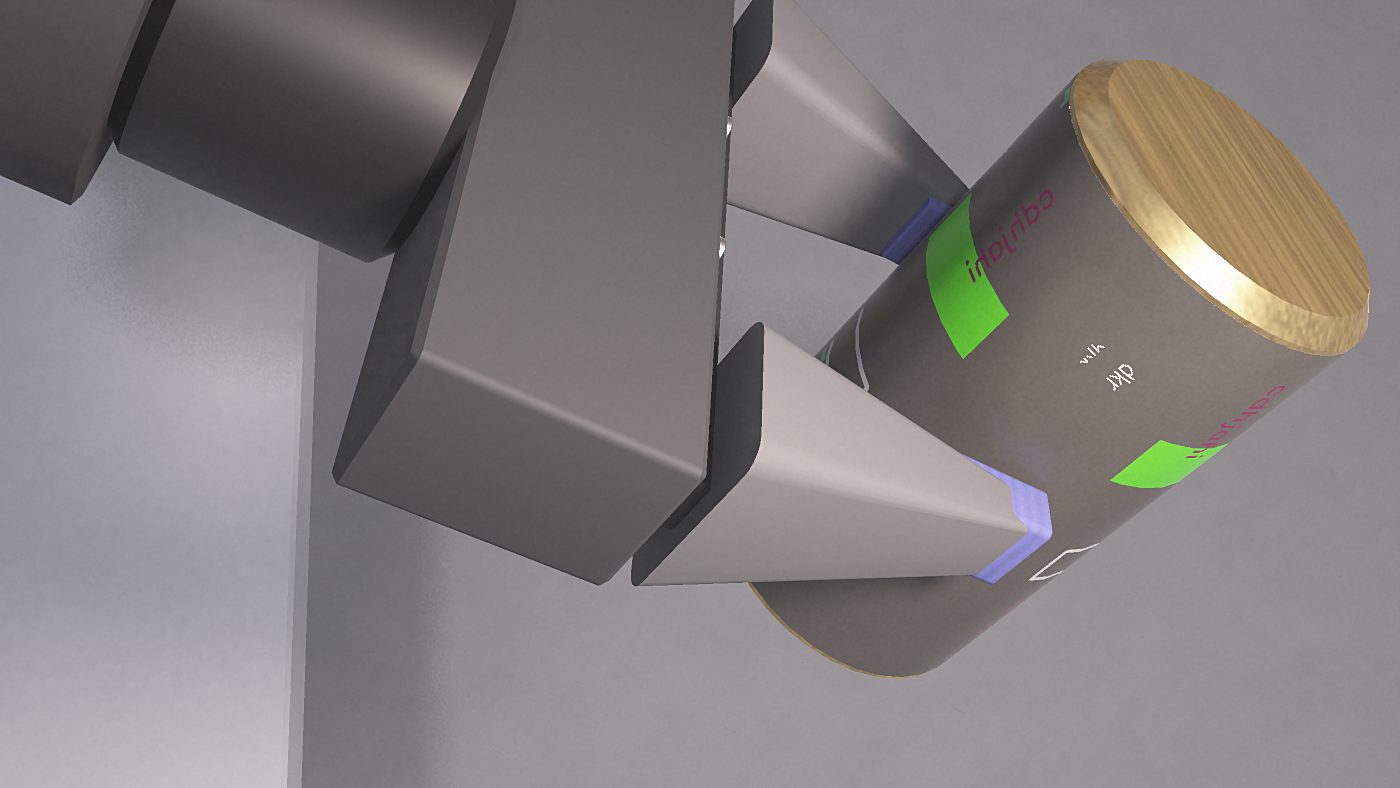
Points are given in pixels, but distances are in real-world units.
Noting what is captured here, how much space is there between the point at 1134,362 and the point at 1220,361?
0.044 feet

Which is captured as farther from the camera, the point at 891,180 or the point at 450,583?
the point at 450,583

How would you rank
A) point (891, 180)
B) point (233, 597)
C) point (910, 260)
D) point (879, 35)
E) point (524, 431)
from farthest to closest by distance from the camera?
point (879, 35)
point (233, 597)
point (891, 180)
point (910, 260)
point (524, 431)

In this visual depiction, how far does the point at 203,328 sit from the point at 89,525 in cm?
10.1

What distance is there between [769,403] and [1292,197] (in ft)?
0.359

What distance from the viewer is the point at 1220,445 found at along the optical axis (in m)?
0.268

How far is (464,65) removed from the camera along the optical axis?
230 millimetres

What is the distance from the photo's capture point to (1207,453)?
0.268m

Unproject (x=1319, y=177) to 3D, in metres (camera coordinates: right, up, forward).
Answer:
(0.638, 0.223, 1.568)

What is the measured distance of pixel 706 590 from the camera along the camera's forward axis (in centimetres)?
132.2

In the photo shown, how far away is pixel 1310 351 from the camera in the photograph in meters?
0.245

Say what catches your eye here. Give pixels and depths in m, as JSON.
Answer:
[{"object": "can", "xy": [1090, 334], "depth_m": 0.249}]

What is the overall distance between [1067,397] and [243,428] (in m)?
0.470

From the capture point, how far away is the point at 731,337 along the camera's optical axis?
1453 mm

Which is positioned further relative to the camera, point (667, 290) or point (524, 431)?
point (667, 290)

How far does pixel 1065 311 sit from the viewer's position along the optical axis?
0.821 ft

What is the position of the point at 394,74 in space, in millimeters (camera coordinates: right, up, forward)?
(-45, 48, 227)

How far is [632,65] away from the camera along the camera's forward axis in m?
0.267
